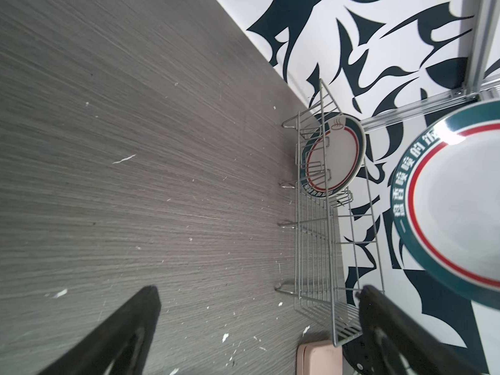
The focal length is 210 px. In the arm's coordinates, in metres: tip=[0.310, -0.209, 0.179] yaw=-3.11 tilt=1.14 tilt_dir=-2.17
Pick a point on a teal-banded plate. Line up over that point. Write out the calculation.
Teal-banded plate: at (489, 162)
Spot straight below the gripper: (108, 282)
Error right in the picture ≈ 0.248 m
Error up in the picture ≈ 0.112 m
Picture right, in the arm's axes = (cos(yaw), sin(yaw)) = (cos(-3.11), sin(-3.11)) = (-1.000, -0.032)
Picture up, in the arm's axes = (-sin(yaw), cos(yaw)) = (0.032, -1.000)
Move = error right × picture right + error up × picture up = 0.248 × (-1.000, -0.032) + 0.112 × (0.032, -1.000) = (-0.244, -0.120) m
Goal = tip + move = (0.310, -0.209) + (-0.244, -0.120) = (0.066, -0.329) m
Distance to move = √((-0.244)² + (-0.120)²) = 0.272 m
Lined up to begin with (within 0.02 m)? 0.272 ≥ 0.02, so no
